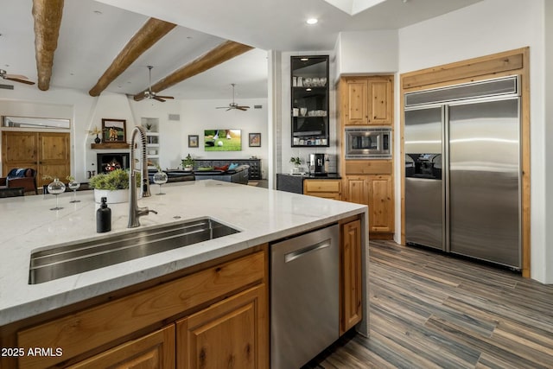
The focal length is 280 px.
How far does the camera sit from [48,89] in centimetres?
813

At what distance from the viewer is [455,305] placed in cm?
227

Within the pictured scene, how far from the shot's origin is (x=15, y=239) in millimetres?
1188

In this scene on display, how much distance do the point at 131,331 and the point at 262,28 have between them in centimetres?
370

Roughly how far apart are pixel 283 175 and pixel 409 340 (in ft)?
9.37

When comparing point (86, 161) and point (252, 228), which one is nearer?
point (252, 228)

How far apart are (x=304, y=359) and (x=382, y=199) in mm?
2859

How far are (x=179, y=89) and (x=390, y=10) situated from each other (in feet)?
23.9

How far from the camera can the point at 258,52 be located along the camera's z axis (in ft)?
17.8

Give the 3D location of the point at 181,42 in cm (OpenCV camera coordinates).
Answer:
(-170, -252, 507)

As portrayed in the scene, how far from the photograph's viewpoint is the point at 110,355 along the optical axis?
0.85m

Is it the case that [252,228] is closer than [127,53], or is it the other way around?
[252,228]

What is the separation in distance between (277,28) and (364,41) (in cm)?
116

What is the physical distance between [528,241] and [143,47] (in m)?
5.76

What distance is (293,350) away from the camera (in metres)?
1.43

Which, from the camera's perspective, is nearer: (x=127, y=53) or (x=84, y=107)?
(x=127, y=53)

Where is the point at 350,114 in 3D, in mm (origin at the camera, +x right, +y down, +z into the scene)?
(1020, -966, 3928)

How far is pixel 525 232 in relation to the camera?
2799mm

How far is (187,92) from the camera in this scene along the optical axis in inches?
369

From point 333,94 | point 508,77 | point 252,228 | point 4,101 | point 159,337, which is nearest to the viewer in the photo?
point 159,337

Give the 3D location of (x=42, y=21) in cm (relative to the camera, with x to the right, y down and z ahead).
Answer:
(-295, -206, 359)

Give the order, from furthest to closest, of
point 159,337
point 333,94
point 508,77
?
point 333,94, point 508,77, point 159,337

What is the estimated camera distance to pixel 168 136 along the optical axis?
34.3 feet
